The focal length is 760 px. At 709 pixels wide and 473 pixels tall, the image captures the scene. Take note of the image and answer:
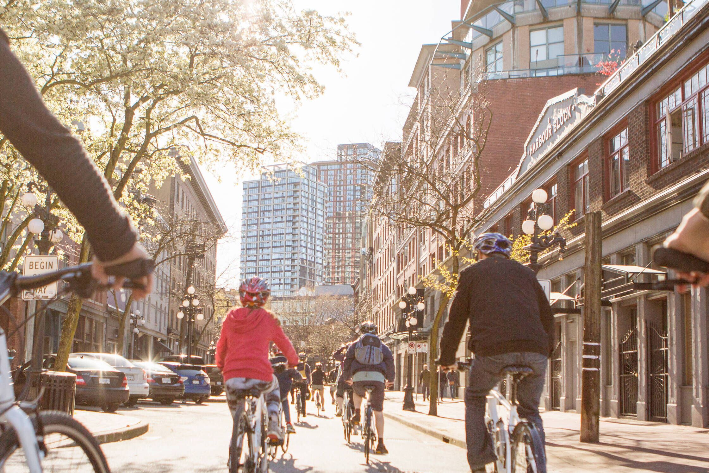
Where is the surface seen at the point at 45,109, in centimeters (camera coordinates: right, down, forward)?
(-70, -29, 174)

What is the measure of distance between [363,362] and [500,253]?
5.87 metres

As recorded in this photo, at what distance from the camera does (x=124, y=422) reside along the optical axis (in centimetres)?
1299

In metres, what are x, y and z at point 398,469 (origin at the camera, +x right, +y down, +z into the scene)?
(0.51, 2.69, 8.58)

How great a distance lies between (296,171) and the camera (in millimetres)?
19939

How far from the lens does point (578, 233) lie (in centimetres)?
2389

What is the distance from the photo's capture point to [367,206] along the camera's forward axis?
2607 cm

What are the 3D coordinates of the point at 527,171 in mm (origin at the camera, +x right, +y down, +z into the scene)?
(6363, -2344, 28334)

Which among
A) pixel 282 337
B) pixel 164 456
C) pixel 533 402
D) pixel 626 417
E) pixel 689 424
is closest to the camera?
pixel 533 402

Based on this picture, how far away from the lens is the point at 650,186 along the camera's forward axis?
61.9 ft

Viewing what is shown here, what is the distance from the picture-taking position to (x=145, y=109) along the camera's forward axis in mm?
18673

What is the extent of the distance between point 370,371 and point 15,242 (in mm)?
15404

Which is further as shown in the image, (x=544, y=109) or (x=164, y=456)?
(x=544, y=109)

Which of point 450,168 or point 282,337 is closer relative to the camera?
point 282,337

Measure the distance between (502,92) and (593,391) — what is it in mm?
30267

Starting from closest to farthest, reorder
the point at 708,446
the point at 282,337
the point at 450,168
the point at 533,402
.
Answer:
the point at 533,402
the point at 282,337
the point at 708,446
the point at 450,168

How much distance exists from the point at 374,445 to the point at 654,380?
1014 cm

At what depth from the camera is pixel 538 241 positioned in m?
16.3

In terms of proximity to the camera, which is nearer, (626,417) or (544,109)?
(626,417)

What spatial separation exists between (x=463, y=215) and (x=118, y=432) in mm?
29614

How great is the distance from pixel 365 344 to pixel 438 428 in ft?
17.0

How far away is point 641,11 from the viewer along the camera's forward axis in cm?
4158

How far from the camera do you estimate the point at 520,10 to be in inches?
1696
